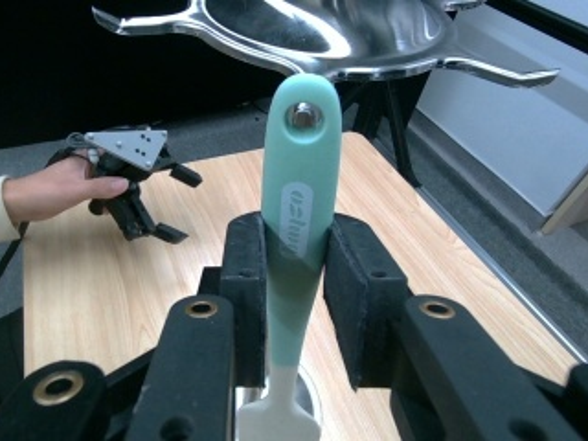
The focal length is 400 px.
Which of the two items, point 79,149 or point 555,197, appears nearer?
point 79,149

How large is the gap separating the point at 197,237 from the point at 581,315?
133.0cm

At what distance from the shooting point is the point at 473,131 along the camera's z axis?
168.4 cm

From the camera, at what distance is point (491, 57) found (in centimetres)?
154.1

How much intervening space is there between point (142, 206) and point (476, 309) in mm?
441

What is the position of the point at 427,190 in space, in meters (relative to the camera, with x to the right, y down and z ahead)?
(0.536, -0.123, 1.675)

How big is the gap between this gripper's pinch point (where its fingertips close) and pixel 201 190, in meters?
0.54

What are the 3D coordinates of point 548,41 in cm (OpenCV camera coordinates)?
(81.8, -58.0, 135.8)

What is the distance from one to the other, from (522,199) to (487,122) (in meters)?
0.33

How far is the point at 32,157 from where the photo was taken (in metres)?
1.44

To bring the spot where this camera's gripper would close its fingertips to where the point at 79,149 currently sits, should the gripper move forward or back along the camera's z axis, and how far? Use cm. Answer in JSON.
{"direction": "forward", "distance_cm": 32.3}

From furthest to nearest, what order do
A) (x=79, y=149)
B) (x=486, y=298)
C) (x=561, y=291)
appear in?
(x=561, y=291) > (x=486, y=298) > (x=79, y=149)

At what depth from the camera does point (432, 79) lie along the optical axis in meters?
1.81

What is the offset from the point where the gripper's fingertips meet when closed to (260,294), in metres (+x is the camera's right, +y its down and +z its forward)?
(-0.006, 0.008, -0.037)

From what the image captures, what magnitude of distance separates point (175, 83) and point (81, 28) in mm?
399

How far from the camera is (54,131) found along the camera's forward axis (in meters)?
1.48

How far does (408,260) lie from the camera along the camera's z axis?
1.908 ft

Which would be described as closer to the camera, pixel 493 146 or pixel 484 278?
pixel 484 278

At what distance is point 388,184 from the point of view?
2.269 feet

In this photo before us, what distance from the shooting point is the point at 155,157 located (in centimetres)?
43.6

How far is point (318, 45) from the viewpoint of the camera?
0.339 ft

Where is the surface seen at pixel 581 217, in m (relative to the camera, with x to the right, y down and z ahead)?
(1.079, -0.010, 1.595)

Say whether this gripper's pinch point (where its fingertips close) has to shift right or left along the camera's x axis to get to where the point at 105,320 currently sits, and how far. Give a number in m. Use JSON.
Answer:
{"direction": "left", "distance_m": 0.221}

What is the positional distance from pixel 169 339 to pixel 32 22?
5.069 ft

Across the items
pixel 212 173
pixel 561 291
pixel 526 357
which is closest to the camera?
pixel 526 357

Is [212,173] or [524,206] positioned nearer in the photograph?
[212,173]

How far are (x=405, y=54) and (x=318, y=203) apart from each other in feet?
0.15
